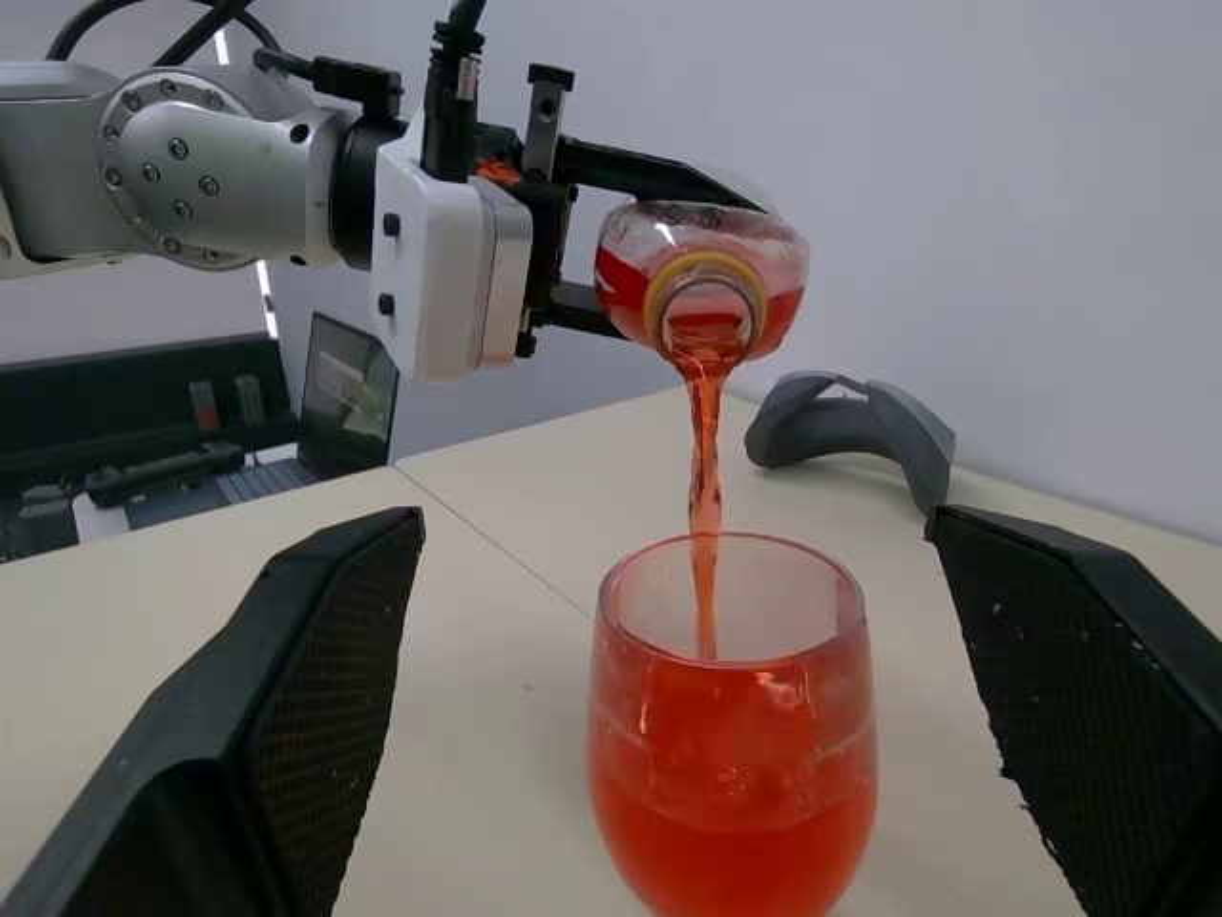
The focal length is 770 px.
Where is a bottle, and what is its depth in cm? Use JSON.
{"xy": [701, 281], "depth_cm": 21.1}
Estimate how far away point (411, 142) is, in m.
0.208
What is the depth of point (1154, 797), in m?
0.062
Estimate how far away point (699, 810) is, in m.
0.168
